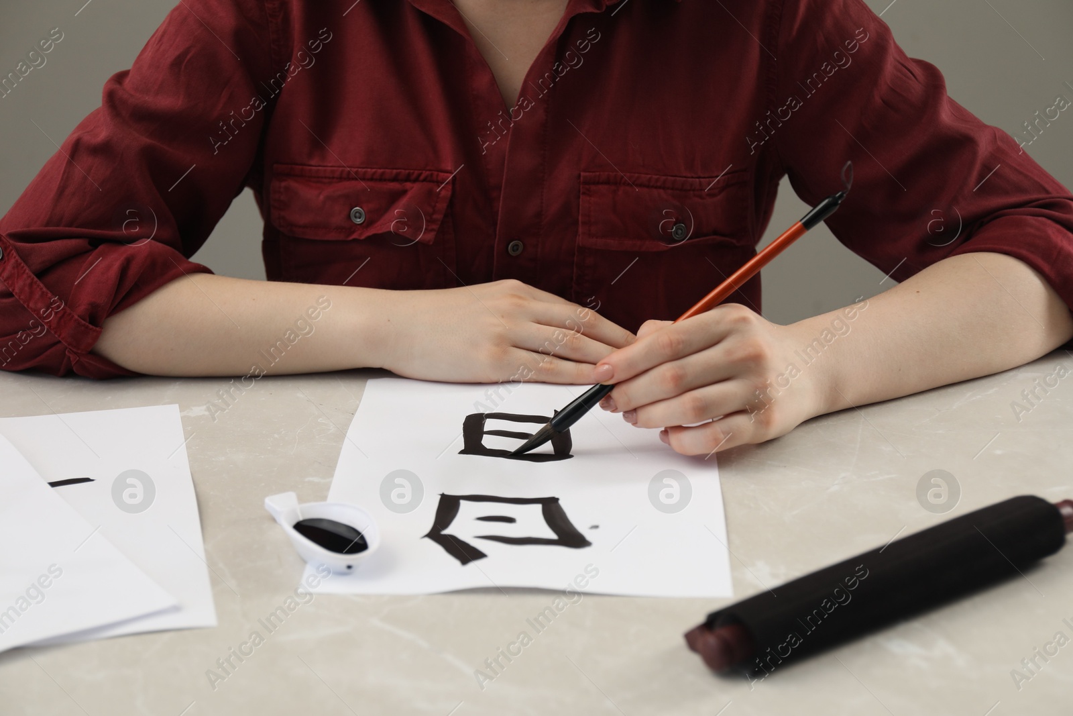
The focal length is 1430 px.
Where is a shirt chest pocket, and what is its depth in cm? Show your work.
Location: (362, 225)
Edges: (269, 215), (452, 236)
Size in the image = √((452 − 269)² + (236 − 215)²) = 184 px
True size ≈ 13.1 cm
Depth = focal length × true size ÷ size in the image = 1430 × 13.1 ÷ 184 = 101.8 cm
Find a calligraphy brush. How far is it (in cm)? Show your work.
Location: (701, 307)
Edges: (514, 452), (852, 182)
Size in the image = √((852 − 514)² + (452 − 182)²) = 433 px
True size ≈ 24.7 cm
Depth = focal length × true size ÷ size in the image = 1430 × 24.7 ÷ 433 = 81.6 cm
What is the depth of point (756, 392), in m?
0.812
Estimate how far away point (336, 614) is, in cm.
67.6
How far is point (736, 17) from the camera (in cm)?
100.3
